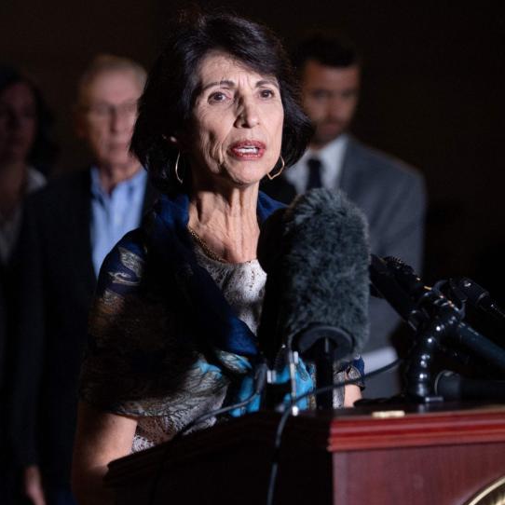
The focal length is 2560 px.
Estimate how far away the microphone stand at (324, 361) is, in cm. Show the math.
Edge pixels: (322, 324), (322, 410)
Real size across the view ≈ 10.5 cm
Size in the image = 410 - 324 = 86 px
Distance = focal length × real size / size in the image = 2560 × 10.5 / 86 = 312.6 cm
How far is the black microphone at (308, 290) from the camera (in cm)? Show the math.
Edge pixels: (335, 192), (335, 370)
Real size across the view ≈ 22.4 cm
Size in the image = 370 - 192 = 178 px
Distance = focal length × real size / size in the image = 2560 × 22.4 / 178 = 322.2 cm
